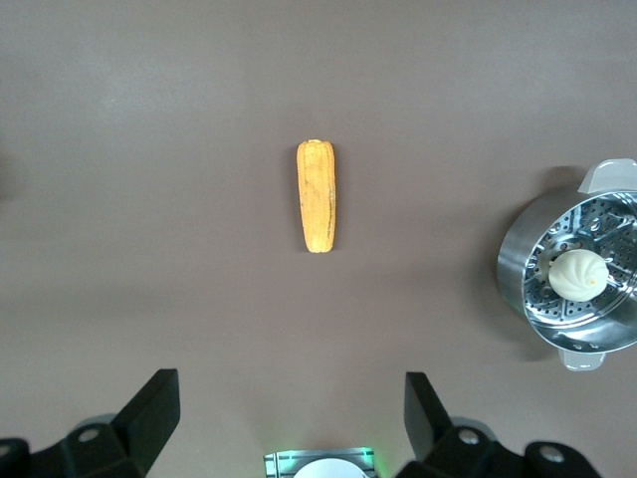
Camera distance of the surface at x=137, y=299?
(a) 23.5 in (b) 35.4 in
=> (a) 23.5 in
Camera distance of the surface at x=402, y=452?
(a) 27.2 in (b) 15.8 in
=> (a) 27.2 in
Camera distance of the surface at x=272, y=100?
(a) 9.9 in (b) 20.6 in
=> (b) 20.6 in
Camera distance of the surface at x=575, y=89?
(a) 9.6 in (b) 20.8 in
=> (b) 20.8 in
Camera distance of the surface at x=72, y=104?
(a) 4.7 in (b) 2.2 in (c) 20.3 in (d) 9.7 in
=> (c) 20.3 in
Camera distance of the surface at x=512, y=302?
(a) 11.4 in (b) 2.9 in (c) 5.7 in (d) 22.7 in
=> (d) 22.7 in
